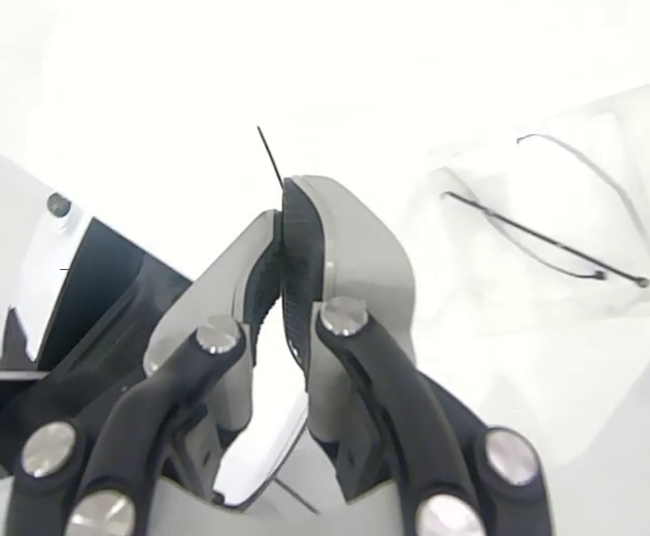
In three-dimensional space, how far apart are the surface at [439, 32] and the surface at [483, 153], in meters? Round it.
0.07 m or so.
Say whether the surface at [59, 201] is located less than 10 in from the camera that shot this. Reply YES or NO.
NO.
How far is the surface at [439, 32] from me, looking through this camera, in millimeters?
Its depth is about 245 mm.
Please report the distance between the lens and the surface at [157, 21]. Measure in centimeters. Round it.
29 cm or so.
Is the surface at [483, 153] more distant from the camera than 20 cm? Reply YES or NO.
YES.
